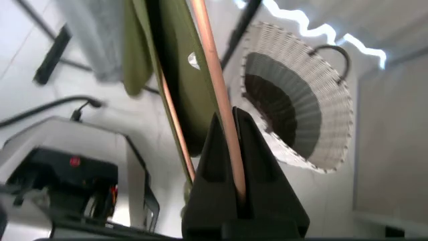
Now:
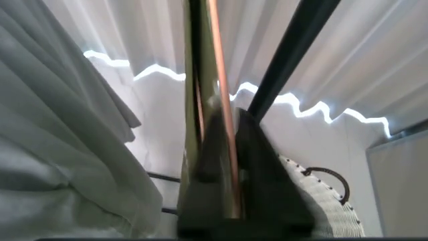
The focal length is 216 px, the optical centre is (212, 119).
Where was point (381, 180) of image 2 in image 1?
[365, 103]
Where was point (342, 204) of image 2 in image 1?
[339, 85]
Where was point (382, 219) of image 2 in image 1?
[356, 136]
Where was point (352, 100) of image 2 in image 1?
[357, 24]
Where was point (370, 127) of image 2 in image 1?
[368, 59]
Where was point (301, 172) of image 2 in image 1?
[308, 53]
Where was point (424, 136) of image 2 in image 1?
[416, 61]
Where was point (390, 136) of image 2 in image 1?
[383, 68]
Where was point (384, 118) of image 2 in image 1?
[382, 51]
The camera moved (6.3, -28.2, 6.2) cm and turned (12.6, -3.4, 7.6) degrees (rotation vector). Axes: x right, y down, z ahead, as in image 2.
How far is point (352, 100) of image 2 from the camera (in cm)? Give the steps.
In image 1: (357, 24)
Lens distortion: small
Corrected for the turn = (357, 24) rotated by (-12.6, 3.4, -7.6) degrees = (354, 56)
Disparity in y = 56 − 100 = -44 px
Pixels from centre = 56 − 119 = -63 px
Depth = (focal length × move down − pixels from centre × move ahead) / disparity = (216 × (-28.2) − (-63) × 6.2) / (-44) = (-6091.2 − (-390.6)) / (-44) = -5700.6 / (-44) = 129.6 cm
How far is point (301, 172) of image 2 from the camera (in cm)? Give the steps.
In image 1: (308, 53)
Lens distortion: small
Corrected for the turn = (308, 53) rotated by (-12.6, 3.4, -7.6) degrees = (312, 89)
Disparity in y = 89 − 172 = -83 px
Pixels from centre = 89 − 119 = -30 px
Depth = (focal length × move down − pixels from centre × move ahead) / disparity = (216 × (-28.2) − (-30) × 6.2) / (-83) = (-6091.2 − (-186)) / (-83) = -5905.2 / (-83) = 71.1 cm
